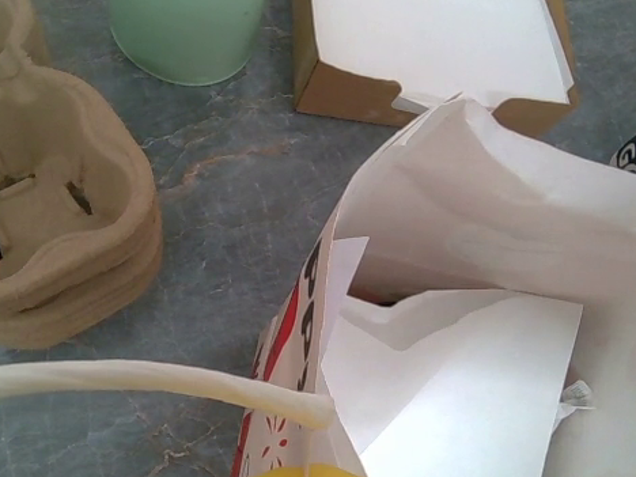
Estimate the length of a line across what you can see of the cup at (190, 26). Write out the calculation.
Actual span ≈ 9.9 cm
Opposite edges: (112, 26), (258, 26)
Span in the image = 258 - 112 = 146 px
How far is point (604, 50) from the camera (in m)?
0.505
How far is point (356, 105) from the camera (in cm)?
38.5
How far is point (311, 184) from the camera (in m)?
0.386
